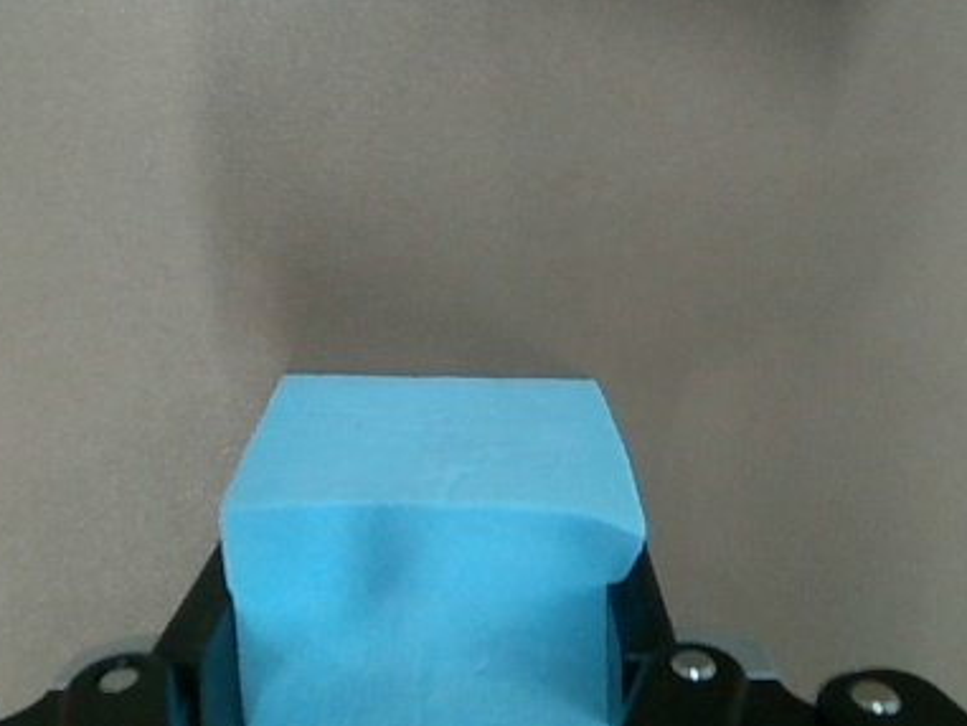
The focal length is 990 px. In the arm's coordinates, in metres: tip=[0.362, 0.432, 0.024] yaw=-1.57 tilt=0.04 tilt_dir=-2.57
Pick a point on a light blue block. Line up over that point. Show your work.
Light blue block: at (422, 587)
Where the gripper would land: (431, 577)
Gap right in the image ≈ 0.000 m
Gap up in the image ≈ 0.017 m
Image right, in the arm's axes = (cos(yaw), sin(yaw)) = (cos(-1.57), sin(-1.57)) = (0.001, -1.000)
Image up, in the arm's axes = (-sin(yaw), cos(yaw)) = (1.000, 0.001)
Move = gap right × image right + gap up × image up = 0.000 × (0.001, -1.000) + 0.017 × (1.000, 0.001) = (0.017, 0.000) m
New position = tip + move = (0.362, 0.432) + (0.017, 0.000) = (0.379, 0.432) m
Distance to move = √(0.017² + 0.000²) = 0.017 m
Lined up before the move (within 0.02 m)? 0.017 < 0.02, so yes
